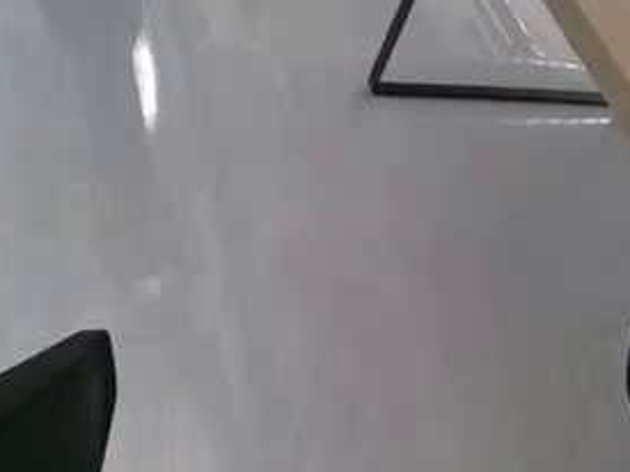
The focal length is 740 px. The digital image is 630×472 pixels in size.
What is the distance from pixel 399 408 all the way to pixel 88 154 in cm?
19.4

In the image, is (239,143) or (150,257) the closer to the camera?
(150,257)

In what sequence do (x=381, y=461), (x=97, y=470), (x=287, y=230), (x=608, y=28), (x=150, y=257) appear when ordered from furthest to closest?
(x=287, y=230) > (x=150, y=257) > (x=381, y=461) > (x=608, y=28) > (x=97, y=470)

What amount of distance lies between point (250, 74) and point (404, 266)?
15.1 centimetres

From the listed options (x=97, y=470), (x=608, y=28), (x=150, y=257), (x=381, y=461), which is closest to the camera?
(x=97, y=470)

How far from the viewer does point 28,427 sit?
0.258 ft

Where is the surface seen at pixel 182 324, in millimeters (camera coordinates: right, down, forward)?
(-58, 38, 322)

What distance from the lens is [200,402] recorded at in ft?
0.99

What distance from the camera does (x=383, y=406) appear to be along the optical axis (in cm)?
32.3

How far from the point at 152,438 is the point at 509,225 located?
22.8 cm

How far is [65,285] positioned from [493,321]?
20.3 centimetres

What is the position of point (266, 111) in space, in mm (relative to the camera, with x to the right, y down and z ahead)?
(-27, -70, 421)

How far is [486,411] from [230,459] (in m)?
0.12

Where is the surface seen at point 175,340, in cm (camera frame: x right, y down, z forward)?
(-6.0, 4.4, 31.7)

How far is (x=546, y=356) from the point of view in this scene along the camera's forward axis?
363 mm

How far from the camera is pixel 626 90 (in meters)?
0.26

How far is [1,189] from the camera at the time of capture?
342 mm

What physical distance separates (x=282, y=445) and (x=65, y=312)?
4.19 inches

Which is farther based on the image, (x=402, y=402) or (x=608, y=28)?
(x=402, y=402)

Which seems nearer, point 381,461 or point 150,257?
point 381,461

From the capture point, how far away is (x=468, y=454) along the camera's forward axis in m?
0.32

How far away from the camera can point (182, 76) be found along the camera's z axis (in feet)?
1.38

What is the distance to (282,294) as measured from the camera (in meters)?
0.35
